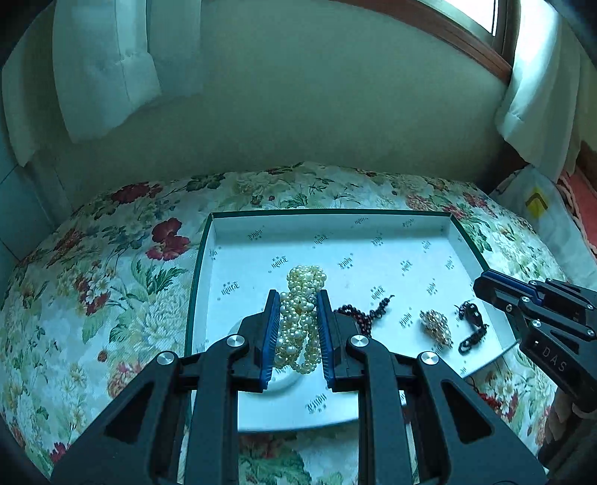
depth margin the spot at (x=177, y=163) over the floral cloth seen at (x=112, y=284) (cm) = 19.4
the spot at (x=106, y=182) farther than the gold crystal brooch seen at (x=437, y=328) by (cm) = 18.4
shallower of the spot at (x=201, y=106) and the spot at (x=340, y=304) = spot at (x=340, y=304)
